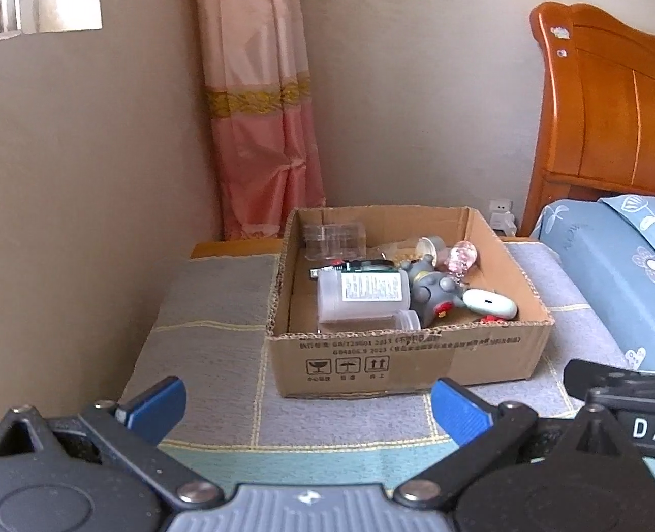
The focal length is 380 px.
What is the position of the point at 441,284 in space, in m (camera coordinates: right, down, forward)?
(0.115, 0.017, 0.368)

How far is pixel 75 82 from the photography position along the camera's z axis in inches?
12.19

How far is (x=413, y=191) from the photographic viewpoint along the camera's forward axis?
1.173m

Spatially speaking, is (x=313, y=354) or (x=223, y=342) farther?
(x=223, y=342)

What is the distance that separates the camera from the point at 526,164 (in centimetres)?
110.2

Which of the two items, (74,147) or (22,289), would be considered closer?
(22,289)

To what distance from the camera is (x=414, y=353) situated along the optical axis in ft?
0.962

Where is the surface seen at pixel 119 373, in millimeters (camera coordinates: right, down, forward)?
(-257, 130, 403)

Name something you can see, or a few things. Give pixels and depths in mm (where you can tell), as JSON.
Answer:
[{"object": "white labelled bottle", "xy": [361, 294], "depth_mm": 332}, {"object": "pink curtain", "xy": [257, 101], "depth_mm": 690}, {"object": "pink trinket", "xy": [463, 259], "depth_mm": 435}, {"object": "clear plastic case", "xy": [333, 239]}, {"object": "small cloth-covered table", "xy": [211, 350], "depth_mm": 370}, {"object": "open cardboard box", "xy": [394, 361], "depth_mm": 297}]

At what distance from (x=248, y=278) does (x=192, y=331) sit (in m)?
0.110

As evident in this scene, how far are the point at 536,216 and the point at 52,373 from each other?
1192 mm

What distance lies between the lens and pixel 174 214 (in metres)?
0.612

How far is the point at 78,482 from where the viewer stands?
5.0 centimetres

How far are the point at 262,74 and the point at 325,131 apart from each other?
0.425 metres

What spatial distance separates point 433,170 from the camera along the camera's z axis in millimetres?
1133

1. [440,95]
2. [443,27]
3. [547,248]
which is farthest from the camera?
[440,95]

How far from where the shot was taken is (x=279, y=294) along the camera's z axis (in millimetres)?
330

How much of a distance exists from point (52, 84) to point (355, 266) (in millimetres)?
372
